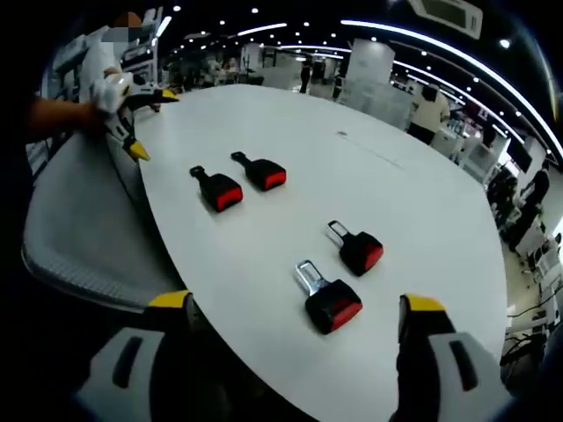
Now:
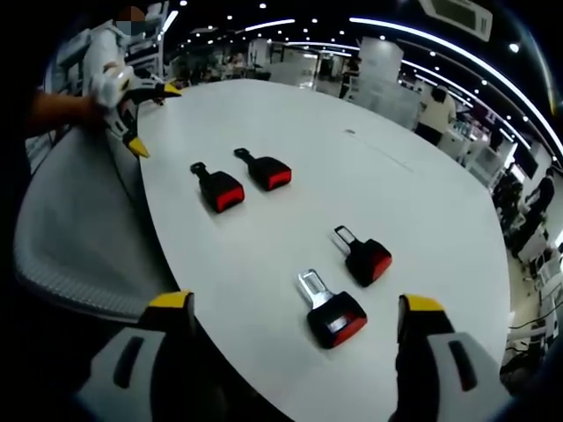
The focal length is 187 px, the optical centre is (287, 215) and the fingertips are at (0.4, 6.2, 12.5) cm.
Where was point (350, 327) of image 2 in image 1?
[346, 312]
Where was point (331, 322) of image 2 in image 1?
[328, 308]
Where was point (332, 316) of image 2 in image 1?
[329, 301]
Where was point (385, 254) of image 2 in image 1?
[377, 245]
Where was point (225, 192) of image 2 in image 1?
[224, 192]
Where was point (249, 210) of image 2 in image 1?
[247, 209]
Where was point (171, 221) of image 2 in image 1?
[173, 221]
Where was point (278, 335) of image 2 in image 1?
[278, 323]
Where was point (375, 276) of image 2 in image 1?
[368, 266]
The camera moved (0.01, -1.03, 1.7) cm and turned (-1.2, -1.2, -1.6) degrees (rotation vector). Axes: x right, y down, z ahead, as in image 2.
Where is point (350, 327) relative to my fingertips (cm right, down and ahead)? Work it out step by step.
Match in image 1: (346, 312)
Lens distortion: too large to triangulate
Estimated depth ~ 14.5 cm
Right of the camera ~ 5.9 cm
Down from the camera ~ 10.6 cm
Offset = (right, down, depth) - fingertips = (5.9, 10.6, 14.5) - (0.4, 6.2, 12.5) = (5.5, 4.4, 2.0) cm
Between the fingers? no
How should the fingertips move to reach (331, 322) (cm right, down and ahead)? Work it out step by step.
Match in image 1: (328, 308)
Lens distortion: too large to triangulate
Estimated depth ~ 14.8 cm
Right of the camera ~ 4.1 cm
Down from the camera ~ 9.9 cm
Offset = (right, down, depth) - fingertips = (4.1, 9.9, 14.8) - (0.4, 6.2, 12.5) = (3.7, 3.7, 2.3) cm
Between the fingers? no
